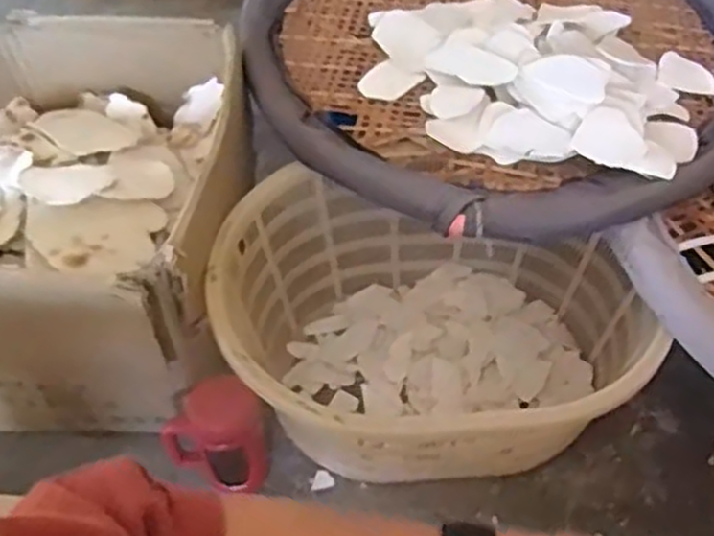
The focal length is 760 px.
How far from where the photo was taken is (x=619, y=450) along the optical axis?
1.082 metres

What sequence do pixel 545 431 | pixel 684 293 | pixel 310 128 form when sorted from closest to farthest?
pixel 684 293 → pixel 545 431 → pixel 310 128

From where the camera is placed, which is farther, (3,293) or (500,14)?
(500,14)

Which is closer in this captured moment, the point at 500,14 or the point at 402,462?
the point at 402,462

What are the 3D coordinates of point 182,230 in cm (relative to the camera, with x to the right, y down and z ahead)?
(-20.3, -4.5, 92.0)

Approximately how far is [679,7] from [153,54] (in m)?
0.902

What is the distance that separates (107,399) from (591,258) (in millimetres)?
707

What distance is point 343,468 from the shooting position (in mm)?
1039

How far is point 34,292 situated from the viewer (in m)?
0.925

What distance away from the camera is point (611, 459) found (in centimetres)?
108.4

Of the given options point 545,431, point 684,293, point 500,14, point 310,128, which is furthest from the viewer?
point 500,14

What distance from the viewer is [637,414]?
1098 millimetres

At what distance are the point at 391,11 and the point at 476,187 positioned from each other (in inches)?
16.34

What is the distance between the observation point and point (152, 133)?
126.1 cm

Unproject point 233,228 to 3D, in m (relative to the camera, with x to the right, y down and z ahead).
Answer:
(-0.161, -0.053, 1.029)

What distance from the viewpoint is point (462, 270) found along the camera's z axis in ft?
3.998

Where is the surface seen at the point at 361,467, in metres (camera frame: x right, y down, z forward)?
(0.008, 0.261, 1.031)

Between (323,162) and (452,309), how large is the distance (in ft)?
1.075

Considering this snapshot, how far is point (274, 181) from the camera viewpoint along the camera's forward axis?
1.066 metres

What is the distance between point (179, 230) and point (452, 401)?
0.453m

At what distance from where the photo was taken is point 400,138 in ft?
3.572

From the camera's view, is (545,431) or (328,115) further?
(328,115)

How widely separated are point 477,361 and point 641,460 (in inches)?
10.58
